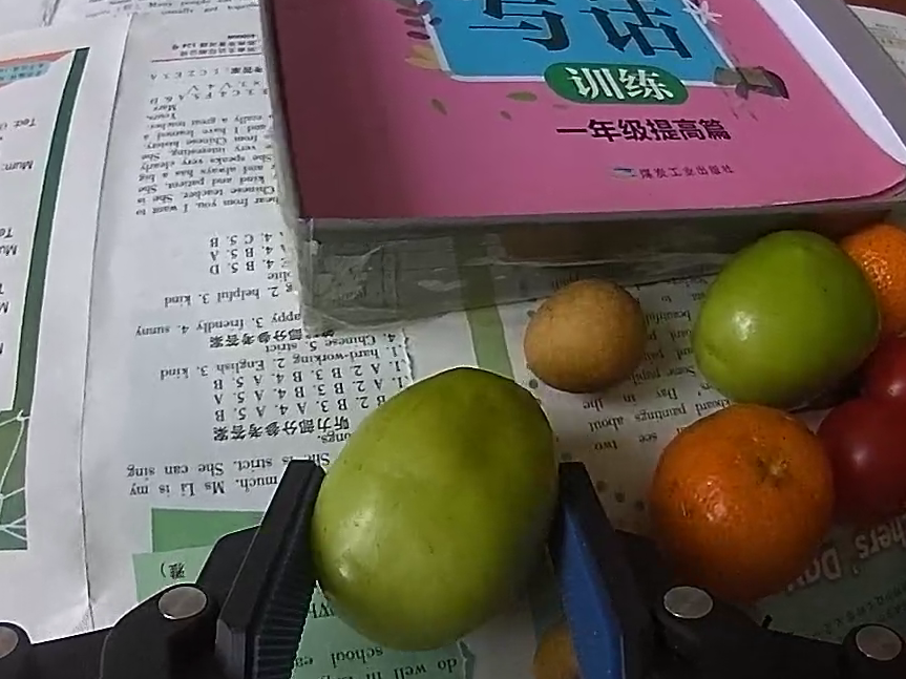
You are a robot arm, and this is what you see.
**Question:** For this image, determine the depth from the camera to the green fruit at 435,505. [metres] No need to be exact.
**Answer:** It's 0.09 metres away.

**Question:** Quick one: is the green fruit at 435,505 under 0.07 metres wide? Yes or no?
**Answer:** Yes

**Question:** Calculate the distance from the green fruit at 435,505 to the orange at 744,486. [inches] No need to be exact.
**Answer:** About 2 inches.

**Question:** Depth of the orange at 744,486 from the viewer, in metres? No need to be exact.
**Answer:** Depth: 0.11 metres.

